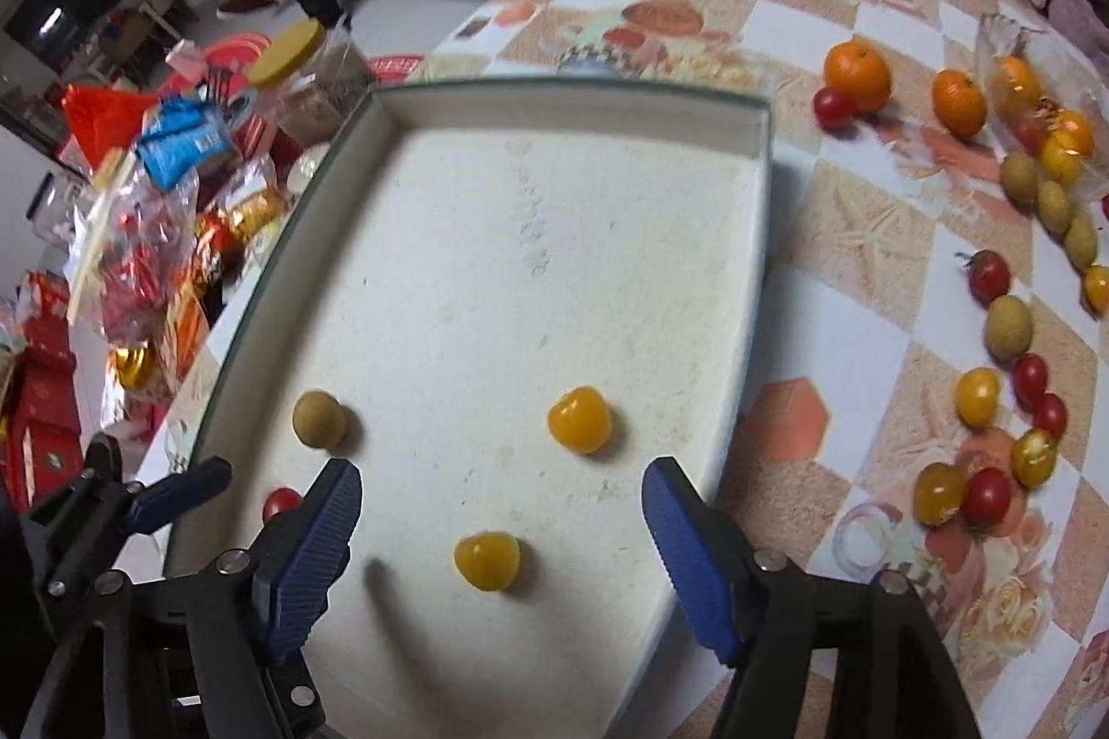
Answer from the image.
Ranking the objects by how close they appear to the image's bottom edge, closest first, does the yellow cherry tomato at pixel x=581, y=421 rank above the red tomato at pixel x=832, y=106?
yes
If I put my fingers on the left side of the yellow cherry tomato at pixel x=581, y=421, from the camera's view, are they between the yellow cherry tomato at pixel x=581, y=421 and the red tomato at pixel x=832, y=106?
no
To shift a digital zoom from framing the red tomato at pixel x=832, y=106 to framing the yellow cherry tomato at pixel x=581, y=421, which horizontal direction must the view pan in the image, right or left?
left
